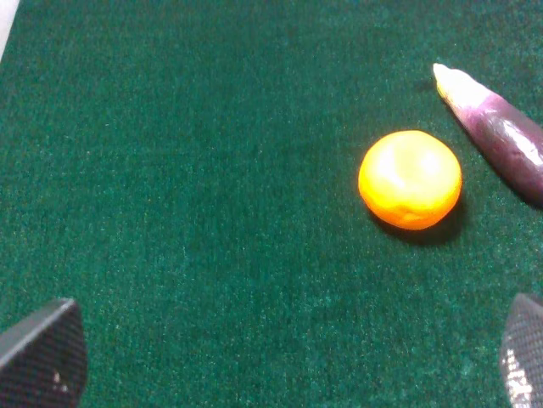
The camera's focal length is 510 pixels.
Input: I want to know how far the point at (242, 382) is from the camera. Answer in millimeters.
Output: Around 289 mm.
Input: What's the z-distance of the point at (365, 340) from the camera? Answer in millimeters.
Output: It's about 298 mm away.
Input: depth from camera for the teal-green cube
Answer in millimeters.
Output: I don't see any teal-green cube in this image.
